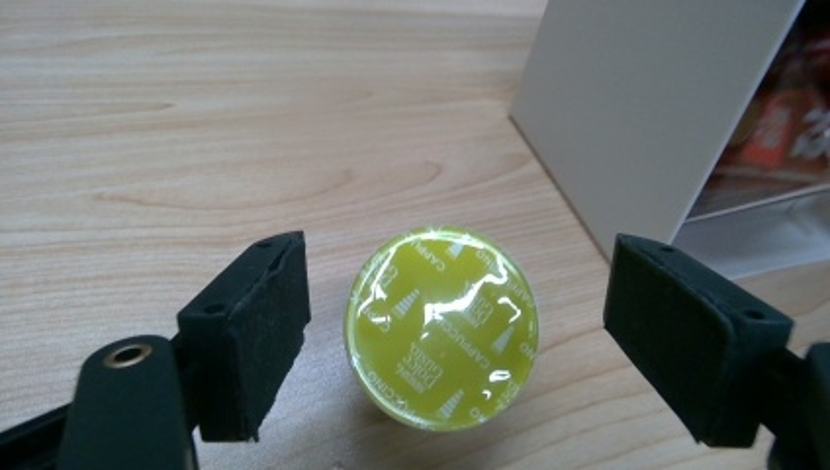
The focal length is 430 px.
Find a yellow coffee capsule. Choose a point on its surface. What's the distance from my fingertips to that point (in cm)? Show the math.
Where the fingertips would meet: at (451, 263), depth ~ 11.4 cm
Yellow coffee capsule: at (441, 324), depth ~ 10.5 cm
Forward = object depth - fingertip depth = 10.5 - 11.4 = -0.9 cm
Right of the fingertips ~ -0.3 cm
Down from the fingertips ~ 1.4 cm
Distance = sqrt(forward**2 + right**2 + down**2) = sqrt((-0.9)**2 + (-0.3)**2 + 1.4**2) = 1.7 cm
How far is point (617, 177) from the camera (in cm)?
16.9
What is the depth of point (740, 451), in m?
0.127
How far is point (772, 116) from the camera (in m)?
0.120
